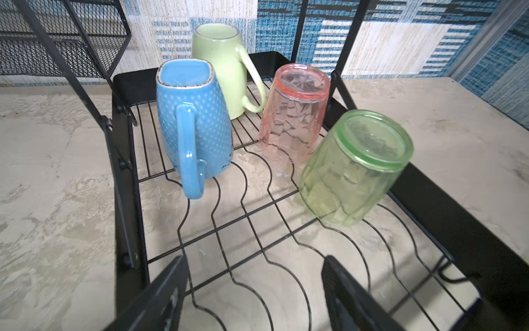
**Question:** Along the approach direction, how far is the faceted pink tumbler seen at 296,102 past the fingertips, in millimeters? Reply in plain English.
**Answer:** Depth-wise, along the approach, the faceted pink tumbler seen at 296,102 lies in front of the fingers by 131 mm.

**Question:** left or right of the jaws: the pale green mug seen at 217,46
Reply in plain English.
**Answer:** To bring the tool in line with the pale green mug seen at 217,46, nudge it left.

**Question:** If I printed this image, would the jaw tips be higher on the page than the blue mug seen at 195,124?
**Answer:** No.

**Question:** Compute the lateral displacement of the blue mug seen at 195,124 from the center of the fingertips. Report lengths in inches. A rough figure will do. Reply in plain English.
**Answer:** To line the gripper up with the blue mug seen at 195,124, it needs to move 2 in left.

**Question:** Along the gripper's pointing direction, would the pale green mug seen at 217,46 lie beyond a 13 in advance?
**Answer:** No.

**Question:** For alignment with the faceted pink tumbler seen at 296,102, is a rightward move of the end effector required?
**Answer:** Yes.

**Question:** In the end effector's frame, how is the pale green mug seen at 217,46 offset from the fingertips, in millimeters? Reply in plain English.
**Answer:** The hand-frame displacement from the fingertips to the pale green mug seen at 217,46 is 44 mm left, 102 mm up and 188 mm forward.

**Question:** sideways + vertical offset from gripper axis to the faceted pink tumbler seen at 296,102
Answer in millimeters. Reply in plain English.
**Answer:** The sideways and vertical offset from the gripper's axis to the faceted pink tumbler seen at 296,102 is 42 mm right and 52 mm up.

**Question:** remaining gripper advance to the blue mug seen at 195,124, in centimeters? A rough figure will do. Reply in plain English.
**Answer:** Projected onto the approach axis, the distance from the fingertips to the blue mug seen at 195,124 comes to 9 cm.

